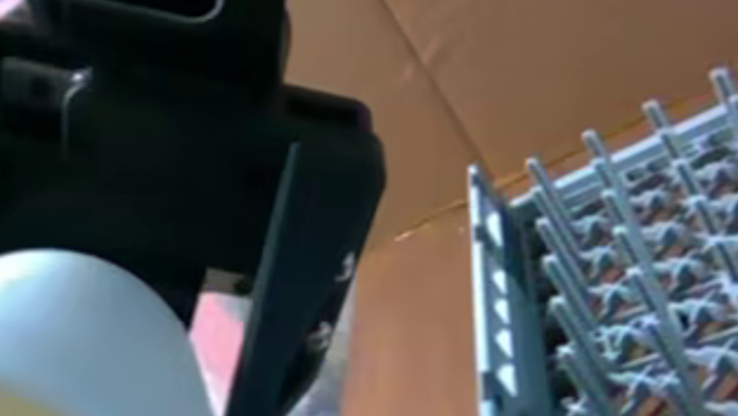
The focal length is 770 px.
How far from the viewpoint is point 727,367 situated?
0.550 m

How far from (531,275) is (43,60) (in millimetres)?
610

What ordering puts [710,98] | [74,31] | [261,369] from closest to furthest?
[261,369]
[74,31]
[710,98]

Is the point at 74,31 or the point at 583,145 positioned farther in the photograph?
the point at 583,145

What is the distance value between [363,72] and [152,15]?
28.64 inches

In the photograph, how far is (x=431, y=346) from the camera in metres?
0.772

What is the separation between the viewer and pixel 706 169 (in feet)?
2.389

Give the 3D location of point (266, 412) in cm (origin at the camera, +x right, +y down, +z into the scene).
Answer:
(-1.9, 3.7, 13.5)

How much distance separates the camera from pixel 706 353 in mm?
563

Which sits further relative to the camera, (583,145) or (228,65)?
(583,145)

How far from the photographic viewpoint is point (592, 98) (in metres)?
0.885

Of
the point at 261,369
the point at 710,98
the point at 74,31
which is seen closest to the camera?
the point at 261,369

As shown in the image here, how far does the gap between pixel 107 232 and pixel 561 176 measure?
2.513ft

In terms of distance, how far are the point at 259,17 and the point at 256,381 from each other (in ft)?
0.256

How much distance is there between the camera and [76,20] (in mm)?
169

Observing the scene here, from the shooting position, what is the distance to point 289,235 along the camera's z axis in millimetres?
156

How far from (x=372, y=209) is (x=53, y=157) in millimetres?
77

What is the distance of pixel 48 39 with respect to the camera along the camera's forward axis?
0.175 metres

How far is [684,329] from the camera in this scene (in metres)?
0.601

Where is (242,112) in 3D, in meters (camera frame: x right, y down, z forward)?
(-0.029, -0.022, 0.176)

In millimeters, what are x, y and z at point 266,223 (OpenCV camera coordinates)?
(-25, 4, 183)

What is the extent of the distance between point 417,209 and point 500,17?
0.244m
